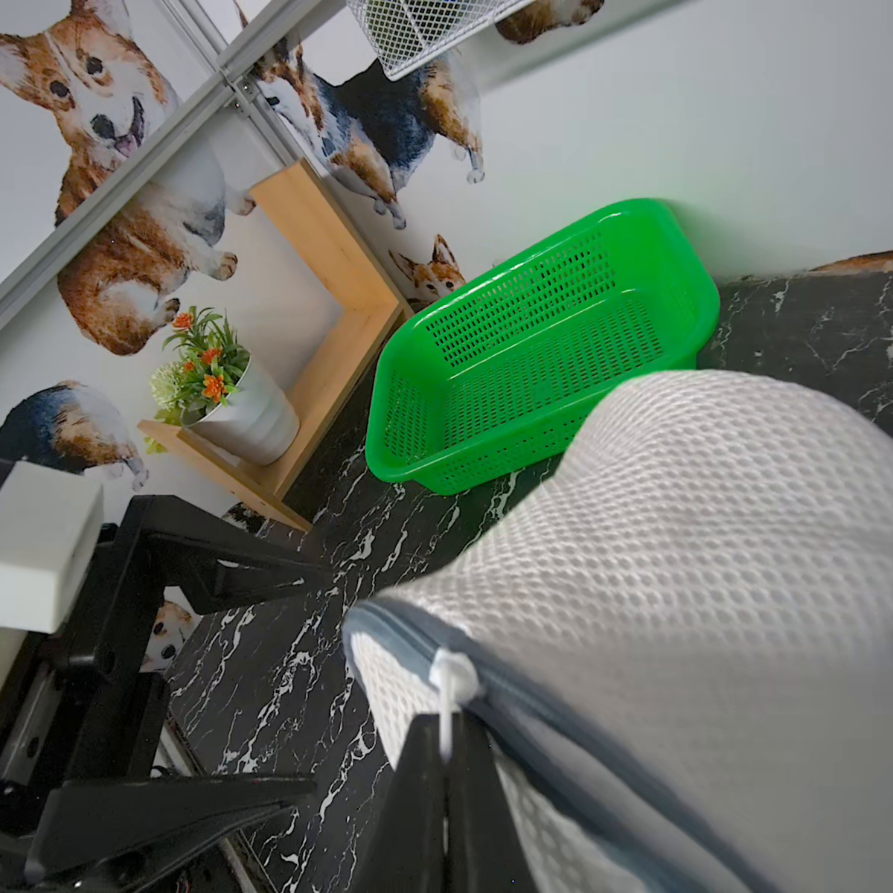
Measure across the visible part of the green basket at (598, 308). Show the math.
Actual size ≈ 38.5 cm
Opposite edges: (366, 459), (696, 256)
Size in the image = √((696 − 366)² + (459 − 256)²) = 387 px
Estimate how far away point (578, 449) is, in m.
0.163
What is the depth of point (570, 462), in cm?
15.8
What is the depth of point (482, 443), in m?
0.494
